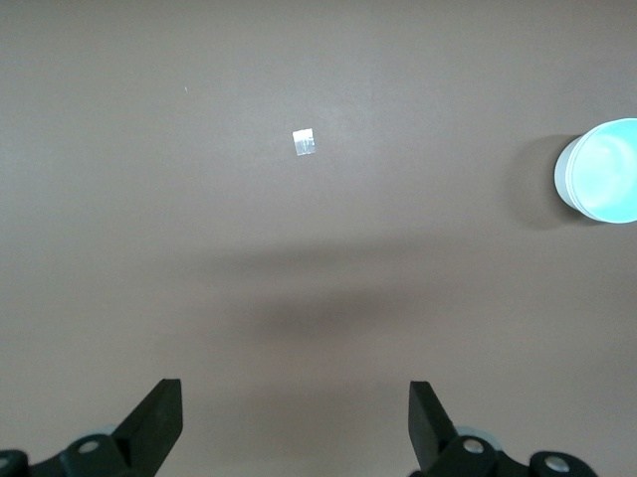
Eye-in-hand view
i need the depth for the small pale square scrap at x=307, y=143 Approximately 48 cm.
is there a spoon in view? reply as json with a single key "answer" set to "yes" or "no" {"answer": "no"}
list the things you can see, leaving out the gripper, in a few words a cup, a small shiny silver square
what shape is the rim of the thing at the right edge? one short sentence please its rim is round.
